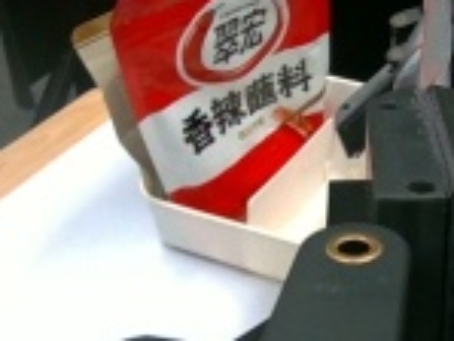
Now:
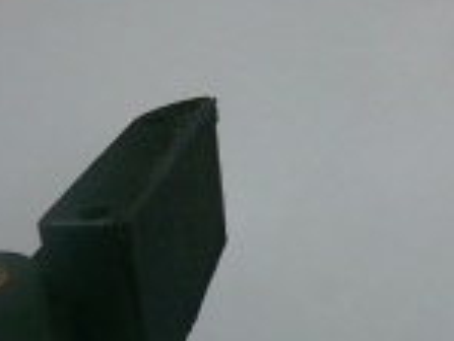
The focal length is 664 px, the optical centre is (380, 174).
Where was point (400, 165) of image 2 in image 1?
out of view
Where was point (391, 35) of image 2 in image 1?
out of view
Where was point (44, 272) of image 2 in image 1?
on the gripper
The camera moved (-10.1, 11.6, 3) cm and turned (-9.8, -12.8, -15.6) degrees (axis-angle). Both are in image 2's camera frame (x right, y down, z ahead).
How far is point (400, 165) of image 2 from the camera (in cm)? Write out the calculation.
In image 1: out of view, so can't triangulate
Estimated depth ≈ 30.3 cm
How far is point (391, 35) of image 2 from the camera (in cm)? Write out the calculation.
In image 1: out of view, so can't triangulate
Estimated depth ≈ 37.3 cm
